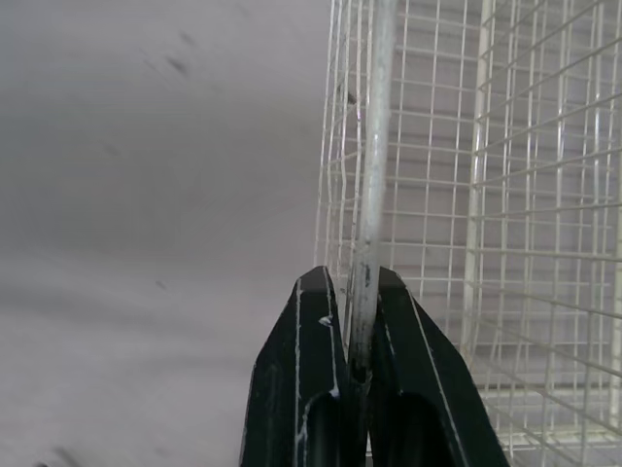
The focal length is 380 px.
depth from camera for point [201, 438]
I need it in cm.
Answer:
Estimated at 15.6 cm.
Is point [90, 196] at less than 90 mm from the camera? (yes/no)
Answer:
no
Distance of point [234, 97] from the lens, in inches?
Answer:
Depth: 6.1 in.
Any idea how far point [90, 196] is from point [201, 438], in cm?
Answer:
Roughly 10.8 cm.
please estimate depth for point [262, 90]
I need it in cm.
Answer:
About 15.7 cm.
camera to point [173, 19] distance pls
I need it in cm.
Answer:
About 15.2 cm from the camera.
